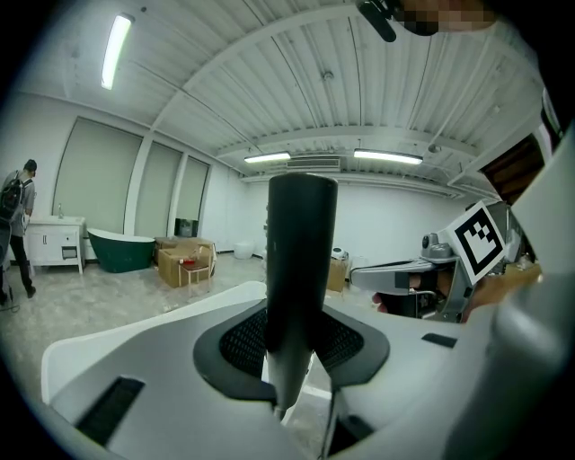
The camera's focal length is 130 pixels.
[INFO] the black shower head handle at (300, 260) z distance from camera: 7.2 cm.
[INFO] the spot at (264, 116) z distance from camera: 187.4 cm.
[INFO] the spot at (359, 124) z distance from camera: 168.6 cm.
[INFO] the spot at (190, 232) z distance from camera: 325.4 cm.
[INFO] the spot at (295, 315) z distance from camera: 7.4 cm.
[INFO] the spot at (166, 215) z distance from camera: 257.0 cm.
